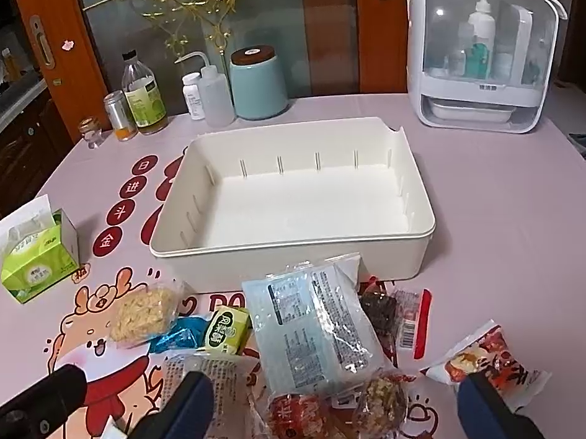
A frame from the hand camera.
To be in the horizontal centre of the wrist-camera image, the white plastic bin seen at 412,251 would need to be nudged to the left.
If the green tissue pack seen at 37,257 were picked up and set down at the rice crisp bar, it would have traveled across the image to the right.
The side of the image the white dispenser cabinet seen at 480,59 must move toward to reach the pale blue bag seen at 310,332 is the left.
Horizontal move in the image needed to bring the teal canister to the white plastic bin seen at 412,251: right.
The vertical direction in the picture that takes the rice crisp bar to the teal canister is up.
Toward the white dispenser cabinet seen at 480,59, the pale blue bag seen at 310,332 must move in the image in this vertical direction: up.
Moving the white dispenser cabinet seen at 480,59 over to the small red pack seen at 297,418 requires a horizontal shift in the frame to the left.
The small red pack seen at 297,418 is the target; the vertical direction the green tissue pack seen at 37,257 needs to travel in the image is down.
